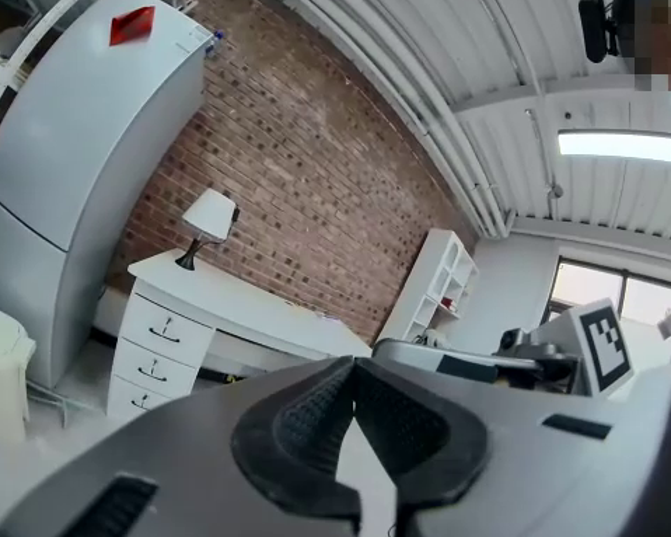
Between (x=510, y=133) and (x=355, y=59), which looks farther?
(x=510, y=133)

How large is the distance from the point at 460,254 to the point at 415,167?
1.034m

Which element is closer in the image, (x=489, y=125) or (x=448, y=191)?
(x=489, y=125)

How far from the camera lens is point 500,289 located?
2.397 metres

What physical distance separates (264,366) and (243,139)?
144.7cm

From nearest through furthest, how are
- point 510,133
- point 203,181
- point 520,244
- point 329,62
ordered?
point 203,181 → point 329,62 → point 510,133 → point 520,244

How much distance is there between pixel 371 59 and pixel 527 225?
9.683ft

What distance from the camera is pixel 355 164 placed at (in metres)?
1.557

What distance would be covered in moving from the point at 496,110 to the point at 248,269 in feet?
7.581

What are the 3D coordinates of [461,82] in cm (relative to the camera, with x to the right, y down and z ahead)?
(109.9, -165.4, 129.0)

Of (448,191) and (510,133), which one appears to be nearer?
(510,133)

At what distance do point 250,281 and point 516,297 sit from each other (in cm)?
304.8

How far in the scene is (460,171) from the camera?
1.876m

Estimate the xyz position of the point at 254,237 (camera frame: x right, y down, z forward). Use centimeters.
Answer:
(-52.3, -19.3, 131.6)

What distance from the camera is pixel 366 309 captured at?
1.969 metres

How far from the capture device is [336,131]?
4.632 feet

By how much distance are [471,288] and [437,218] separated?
3.615 feet

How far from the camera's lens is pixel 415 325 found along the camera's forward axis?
191.0 cm

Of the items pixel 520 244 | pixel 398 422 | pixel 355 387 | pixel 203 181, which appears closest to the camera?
pixel 398 422

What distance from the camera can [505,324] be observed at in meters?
2.204

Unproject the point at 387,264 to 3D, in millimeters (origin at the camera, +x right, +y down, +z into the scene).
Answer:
(492, -37, 1972)

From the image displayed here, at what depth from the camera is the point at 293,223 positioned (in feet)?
4.684

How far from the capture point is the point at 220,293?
0.875m
